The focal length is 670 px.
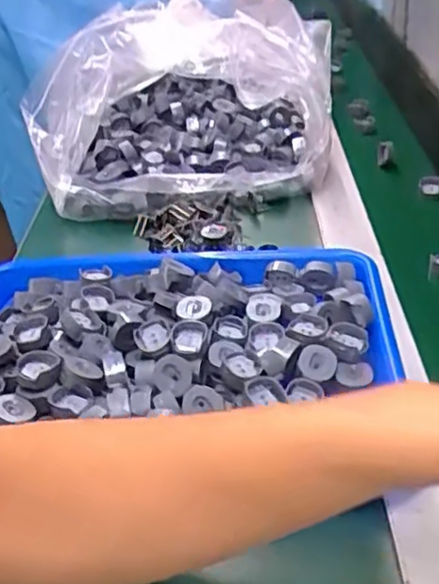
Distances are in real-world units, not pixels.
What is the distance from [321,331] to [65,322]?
183 mm

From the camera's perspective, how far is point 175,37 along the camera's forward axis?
829mm

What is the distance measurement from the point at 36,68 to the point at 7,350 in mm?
739

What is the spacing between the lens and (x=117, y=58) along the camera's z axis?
2.599 feet

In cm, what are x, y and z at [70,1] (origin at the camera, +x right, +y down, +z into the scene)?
(-22.4, -43.6, 103.7)

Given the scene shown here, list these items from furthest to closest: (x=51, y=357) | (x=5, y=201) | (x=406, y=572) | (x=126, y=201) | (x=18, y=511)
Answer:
(x=5, y=201)
(x=126, y=201)
(x=51, y=357)
(x=406, y=572)
(x=18, y=511)

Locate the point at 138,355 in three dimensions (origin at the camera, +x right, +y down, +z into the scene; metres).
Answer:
(-0.057, 0.044, 0.469)

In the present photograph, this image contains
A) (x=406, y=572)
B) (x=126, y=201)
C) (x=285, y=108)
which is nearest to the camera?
(x=406, y=572)

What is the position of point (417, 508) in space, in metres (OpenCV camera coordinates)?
(0.112, 0.122, 0.375)

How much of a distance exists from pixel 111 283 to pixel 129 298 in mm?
20

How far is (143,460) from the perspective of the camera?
306mm

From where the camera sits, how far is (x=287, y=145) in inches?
28.03

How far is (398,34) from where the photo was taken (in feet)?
6.967

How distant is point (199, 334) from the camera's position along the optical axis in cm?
46.9

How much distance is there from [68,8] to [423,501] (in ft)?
3.035

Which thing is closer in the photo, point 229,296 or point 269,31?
point 229,296

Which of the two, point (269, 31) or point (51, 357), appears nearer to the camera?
point (51, 357)

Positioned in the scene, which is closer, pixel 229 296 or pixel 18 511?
pixel 18 511

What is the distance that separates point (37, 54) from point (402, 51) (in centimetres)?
146.9

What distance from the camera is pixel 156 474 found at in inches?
11.92

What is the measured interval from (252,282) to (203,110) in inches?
11.85

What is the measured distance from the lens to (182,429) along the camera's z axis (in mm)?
307

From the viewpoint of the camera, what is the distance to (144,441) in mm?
309
